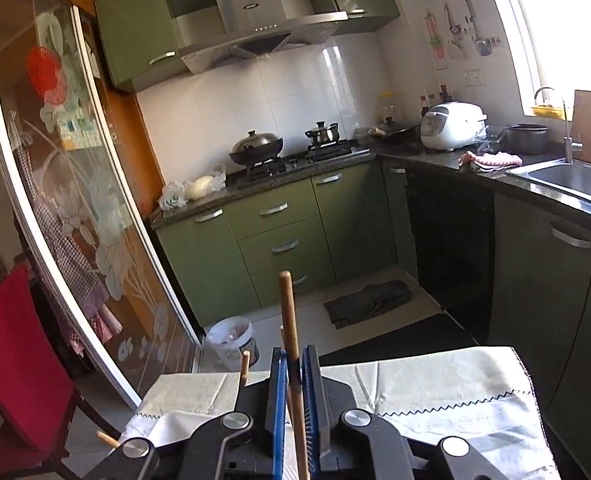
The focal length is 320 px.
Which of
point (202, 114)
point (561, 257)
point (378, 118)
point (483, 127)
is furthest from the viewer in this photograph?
point (378, 118)

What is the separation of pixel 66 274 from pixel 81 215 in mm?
270

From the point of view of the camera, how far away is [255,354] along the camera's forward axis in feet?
5.032

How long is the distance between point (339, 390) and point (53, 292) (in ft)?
3.017

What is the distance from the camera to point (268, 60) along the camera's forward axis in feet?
6.171

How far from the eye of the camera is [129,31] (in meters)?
1.333

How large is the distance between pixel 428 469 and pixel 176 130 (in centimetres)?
218.9

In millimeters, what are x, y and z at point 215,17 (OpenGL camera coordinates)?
(-504, 1499, -1687)

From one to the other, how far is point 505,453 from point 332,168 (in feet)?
5.009

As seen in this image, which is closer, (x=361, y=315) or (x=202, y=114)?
(x=361, y=315)

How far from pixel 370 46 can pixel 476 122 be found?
1.164 m

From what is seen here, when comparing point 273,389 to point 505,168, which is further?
point 505,168

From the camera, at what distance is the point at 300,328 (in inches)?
66.75

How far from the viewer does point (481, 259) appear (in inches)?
38.57

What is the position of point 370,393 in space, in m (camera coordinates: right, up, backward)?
(0.099, -0.196, -0.371)

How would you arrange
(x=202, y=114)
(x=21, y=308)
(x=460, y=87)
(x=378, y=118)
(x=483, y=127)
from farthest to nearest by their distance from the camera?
(x=378, y=118), (x=202, y=114), (x=460, y=87), (x=483, y=127), (x=21, y=308)

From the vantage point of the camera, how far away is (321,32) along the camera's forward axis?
5.418ft

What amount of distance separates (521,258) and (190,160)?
1919 mm

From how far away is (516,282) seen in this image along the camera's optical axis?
31.84 inches

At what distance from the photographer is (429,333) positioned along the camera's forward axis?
136.6 cm

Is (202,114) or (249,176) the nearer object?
(249,176)

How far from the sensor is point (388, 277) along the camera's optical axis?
1.874 meters

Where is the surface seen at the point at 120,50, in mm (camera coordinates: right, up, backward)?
(-957, 1109, -1360)
